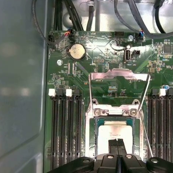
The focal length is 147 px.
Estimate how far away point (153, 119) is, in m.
0.192
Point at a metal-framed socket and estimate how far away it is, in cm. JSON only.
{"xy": [101, 112], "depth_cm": 18.8}
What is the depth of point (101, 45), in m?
0.198
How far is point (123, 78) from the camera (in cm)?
19.6
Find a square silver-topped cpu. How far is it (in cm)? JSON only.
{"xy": [116, 130], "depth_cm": 18.4}
